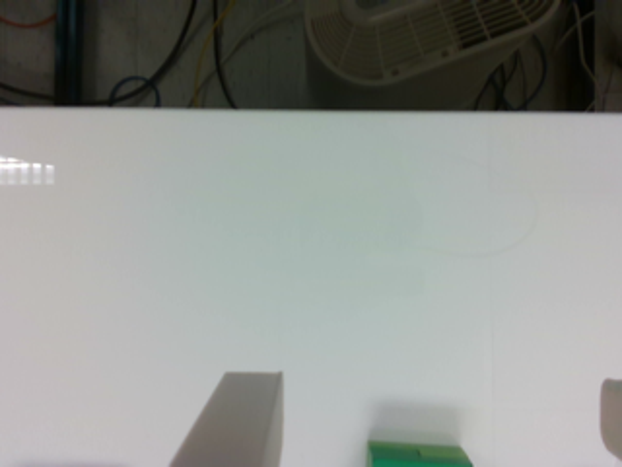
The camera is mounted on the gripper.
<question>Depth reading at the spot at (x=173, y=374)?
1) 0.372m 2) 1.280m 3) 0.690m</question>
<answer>1</answer>
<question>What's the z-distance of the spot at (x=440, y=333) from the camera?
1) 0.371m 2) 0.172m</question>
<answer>1</answer>
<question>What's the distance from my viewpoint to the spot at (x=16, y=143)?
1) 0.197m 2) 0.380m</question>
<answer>2</answer>
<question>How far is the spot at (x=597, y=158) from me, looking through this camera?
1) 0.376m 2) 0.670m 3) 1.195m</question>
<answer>1</answer>
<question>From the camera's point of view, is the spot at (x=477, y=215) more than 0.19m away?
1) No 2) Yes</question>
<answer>2</answer>
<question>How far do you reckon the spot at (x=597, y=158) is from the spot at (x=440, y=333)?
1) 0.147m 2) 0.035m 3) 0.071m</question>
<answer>1</answer>
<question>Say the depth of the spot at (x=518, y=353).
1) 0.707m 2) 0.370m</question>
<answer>2</answer>
